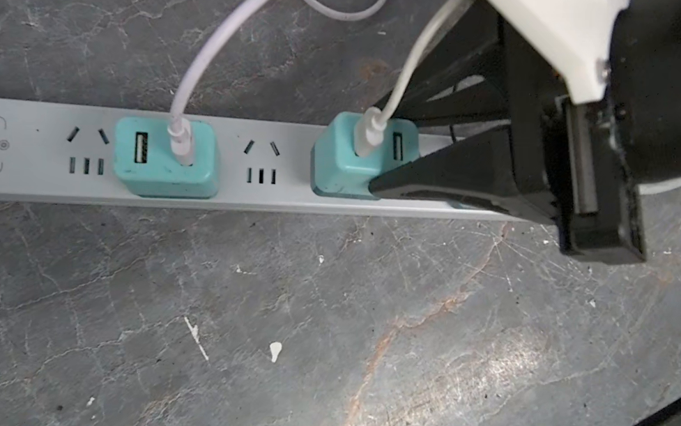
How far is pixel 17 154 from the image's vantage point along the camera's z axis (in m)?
0.228

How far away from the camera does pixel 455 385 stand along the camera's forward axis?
11.55 inches

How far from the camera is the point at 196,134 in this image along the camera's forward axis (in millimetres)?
202

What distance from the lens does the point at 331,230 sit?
0.287 m

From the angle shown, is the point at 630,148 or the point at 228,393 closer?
the point at 630,148

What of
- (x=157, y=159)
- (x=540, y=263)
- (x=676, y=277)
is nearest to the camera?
(x=157, y=159)

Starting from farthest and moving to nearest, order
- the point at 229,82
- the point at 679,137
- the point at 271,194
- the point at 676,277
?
the point at 676,277, the point at 229,82, the point at 271,194, the point at 679,137

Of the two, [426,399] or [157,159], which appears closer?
[157,159]

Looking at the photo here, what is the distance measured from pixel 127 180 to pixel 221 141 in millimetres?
59

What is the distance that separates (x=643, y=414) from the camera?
31.9 cm

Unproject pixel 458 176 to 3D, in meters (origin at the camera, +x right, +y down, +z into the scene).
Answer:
(0.043, -0.012, 0.170)

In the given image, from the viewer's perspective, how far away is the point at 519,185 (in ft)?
0.495

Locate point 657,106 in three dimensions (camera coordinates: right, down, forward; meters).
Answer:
(0.095, -0.030, 0.136)

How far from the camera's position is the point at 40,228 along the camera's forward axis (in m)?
0.255

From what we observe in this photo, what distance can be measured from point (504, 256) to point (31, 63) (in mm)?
301

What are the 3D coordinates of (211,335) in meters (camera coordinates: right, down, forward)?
(-0.072, 0.064, 0.267)

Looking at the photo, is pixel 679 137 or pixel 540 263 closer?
pixel 679 137

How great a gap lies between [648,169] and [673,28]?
1.55 inches

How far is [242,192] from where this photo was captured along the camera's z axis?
24.8cm

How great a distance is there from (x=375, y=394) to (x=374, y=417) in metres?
0.012

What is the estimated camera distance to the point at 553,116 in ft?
0.492

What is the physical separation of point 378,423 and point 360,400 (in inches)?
0.67

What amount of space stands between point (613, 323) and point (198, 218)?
0.285 meters
